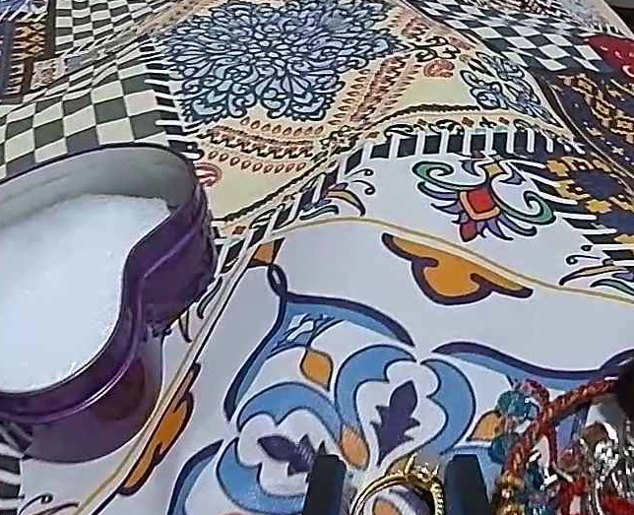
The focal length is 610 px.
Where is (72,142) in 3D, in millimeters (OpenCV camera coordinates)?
(-107, -52, 247)

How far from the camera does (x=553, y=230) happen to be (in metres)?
0.184

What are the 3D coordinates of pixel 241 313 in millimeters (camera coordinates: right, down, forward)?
(-22, 16, 175)

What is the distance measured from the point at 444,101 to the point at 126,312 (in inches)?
5.80

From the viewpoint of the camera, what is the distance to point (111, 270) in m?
0.167

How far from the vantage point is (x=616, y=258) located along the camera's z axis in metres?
0.170

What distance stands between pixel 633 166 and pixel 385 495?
20.4 cm

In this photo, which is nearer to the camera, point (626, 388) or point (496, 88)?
point (626, 388)

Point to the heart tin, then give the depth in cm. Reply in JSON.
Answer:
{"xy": [72, 301], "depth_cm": 16.1}

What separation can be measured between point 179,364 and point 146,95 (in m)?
0.145

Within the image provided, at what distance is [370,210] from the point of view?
0.595 feet

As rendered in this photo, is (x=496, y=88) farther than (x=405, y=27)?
No

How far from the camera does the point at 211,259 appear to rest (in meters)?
0.201

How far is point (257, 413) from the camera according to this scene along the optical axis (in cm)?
13.5

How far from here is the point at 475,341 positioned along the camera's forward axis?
147 mm

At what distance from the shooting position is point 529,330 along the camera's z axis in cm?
14.9

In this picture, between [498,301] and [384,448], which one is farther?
[498,301]

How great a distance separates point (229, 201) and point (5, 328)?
99 millimetres
